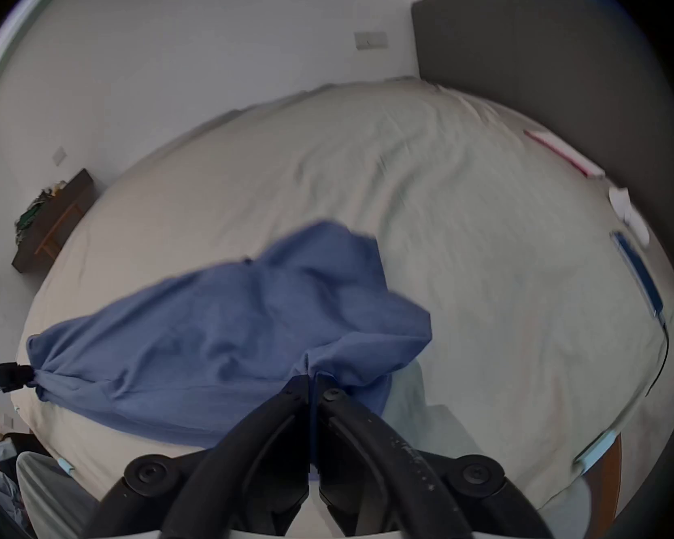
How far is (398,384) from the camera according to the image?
0.145 metres

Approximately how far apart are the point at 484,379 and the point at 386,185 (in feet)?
0.809

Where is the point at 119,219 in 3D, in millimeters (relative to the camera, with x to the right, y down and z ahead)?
(-599, -148, 435)

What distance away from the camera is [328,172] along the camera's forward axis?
328 mm

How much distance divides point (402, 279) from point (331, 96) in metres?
0.902

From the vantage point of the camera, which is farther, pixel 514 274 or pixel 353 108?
pixel 353 108

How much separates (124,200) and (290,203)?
72.5 cm

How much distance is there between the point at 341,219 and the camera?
0.836ft

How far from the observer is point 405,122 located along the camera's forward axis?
17.38 inches

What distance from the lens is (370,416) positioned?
69 mm

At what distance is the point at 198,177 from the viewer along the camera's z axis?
1.440ft

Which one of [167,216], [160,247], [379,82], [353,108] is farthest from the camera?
[379,82]

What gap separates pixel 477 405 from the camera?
12.4 cm

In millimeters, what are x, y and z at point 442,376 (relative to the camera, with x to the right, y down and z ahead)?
(77, 75, 142)

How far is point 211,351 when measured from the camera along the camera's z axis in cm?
16.0

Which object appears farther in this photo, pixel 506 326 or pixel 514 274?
pixel 514 274

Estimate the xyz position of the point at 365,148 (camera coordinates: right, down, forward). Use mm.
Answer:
(53, -212, 367)

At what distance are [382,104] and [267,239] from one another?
0.604 m

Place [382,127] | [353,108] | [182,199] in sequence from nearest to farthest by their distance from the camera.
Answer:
[182,199]
[382,127]
[353,108]

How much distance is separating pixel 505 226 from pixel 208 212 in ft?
1.350

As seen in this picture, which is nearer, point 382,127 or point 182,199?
point 182,199

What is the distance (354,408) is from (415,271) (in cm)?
14.9

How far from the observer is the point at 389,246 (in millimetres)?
222
